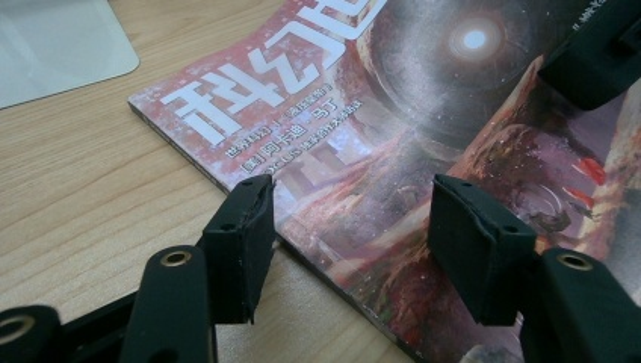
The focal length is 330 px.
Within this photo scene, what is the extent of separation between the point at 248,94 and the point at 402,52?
7.3cm

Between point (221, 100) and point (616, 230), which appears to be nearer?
point (616, 230)

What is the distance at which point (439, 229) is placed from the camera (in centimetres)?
8.8

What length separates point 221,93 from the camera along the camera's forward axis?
151 mm

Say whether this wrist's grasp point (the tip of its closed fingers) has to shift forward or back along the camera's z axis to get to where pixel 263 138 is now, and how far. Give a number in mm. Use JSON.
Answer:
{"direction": "forward", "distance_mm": 18}

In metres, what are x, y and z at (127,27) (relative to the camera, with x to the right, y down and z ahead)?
(-0.114, -0.091, 0.193)

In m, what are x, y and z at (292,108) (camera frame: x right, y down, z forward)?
(-0.012, -0.031, 0.139)

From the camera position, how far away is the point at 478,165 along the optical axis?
11.3 cm

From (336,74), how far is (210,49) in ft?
0.26

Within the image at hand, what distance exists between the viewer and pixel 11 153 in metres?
0.13

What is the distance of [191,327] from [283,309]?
2.10 inches

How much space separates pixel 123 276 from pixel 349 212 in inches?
2.93

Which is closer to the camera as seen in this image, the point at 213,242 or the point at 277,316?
the point at 213,242

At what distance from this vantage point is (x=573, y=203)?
100 mm

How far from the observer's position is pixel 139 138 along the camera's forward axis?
0.14 m

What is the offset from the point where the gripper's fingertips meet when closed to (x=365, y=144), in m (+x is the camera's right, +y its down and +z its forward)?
(0.007, -0.021, 0.009)

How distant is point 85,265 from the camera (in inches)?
4.12

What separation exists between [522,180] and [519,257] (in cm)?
5.0

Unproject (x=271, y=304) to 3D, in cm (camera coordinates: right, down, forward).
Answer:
(-1.5, 3.7, 10.0)

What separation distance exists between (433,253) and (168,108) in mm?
124

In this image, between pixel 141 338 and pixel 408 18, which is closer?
pixel 141 338

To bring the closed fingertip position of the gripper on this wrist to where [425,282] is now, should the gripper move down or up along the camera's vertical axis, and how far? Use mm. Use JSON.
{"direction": "down", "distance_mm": 20}

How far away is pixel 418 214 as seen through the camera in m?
0.10

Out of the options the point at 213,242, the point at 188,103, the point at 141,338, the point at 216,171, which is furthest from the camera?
the point at 188,103

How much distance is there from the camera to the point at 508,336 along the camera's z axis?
0.08m

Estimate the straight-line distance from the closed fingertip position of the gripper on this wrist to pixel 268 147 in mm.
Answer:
37

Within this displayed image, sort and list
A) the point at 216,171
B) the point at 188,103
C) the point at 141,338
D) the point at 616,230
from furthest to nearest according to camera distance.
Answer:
the point at 188,103 → the point at 216,171 → the point at 616,230 → the point at 141,338
